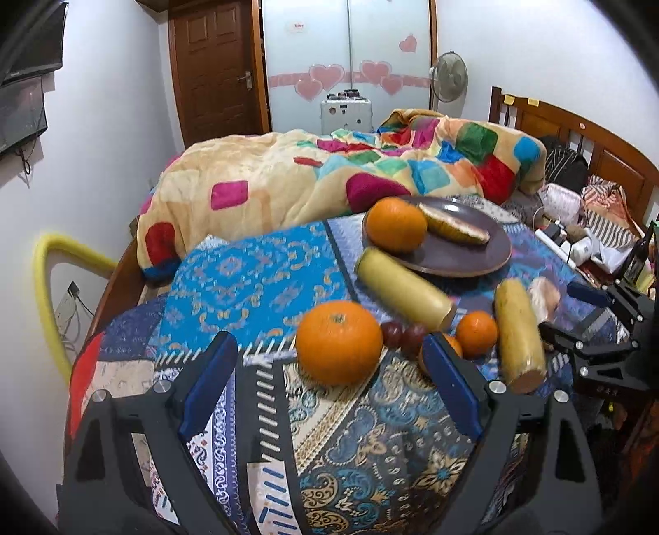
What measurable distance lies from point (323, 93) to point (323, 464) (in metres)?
2.185

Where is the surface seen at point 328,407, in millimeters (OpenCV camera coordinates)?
(-2, 100, 158)

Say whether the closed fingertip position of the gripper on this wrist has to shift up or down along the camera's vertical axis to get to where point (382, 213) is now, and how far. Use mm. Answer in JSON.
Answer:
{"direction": "up", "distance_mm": 88}

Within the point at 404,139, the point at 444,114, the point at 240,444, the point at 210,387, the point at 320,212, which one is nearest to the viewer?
the point at 210,387

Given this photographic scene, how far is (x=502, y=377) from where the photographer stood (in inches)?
6.03

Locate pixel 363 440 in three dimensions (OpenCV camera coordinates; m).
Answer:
(0.021, 0.114, 0.135)

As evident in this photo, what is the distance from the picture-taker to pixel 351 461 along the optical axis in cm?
12.3

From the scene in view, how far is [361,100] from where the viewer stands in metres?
1.496

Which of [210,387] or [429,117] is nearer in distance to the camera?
[210,387]

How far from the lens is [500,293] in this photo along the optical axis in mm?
197

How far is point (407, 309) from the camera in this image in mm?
200

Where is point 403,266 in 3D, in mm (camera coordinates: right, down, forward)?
(72, 2, 242)

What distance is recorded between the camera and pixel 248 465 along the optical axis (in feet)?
0.396

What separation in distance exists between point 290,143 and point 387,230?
75.4cm

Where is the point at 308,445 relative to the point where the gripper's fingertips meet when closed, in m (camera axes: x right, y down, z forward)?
(-0.014, 0.083, 0.004)

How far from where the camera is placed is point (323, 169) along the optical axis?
0.577 m

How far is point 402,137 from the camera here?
1008 millimetres

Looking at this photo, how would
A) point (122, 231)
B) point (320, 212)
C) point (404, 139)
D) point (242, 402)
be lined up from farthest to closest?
point (122, 231), point (404, 139), point (320, 212), point (242, 402)

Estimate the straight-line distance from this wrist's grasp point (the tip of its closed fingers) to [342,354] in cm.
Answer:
3.1

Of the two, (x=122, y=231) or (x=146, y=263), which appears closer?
(x=146, y=263)

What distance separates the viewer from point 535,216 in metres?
0.647

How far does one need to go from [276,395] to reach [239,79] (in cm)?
270.6

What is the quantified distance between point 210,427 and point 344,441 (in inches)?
3.84

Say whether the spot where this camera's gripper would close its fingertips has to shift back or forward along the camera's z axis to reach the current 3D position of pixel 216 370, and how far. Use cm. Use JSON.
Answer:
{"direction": "back", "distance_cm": 4.8}

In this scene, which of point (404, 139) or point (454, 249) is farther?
point (404, 139)

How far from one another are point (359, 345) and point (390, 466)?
3.35 inches

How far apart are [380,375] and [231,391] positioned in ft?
0.382
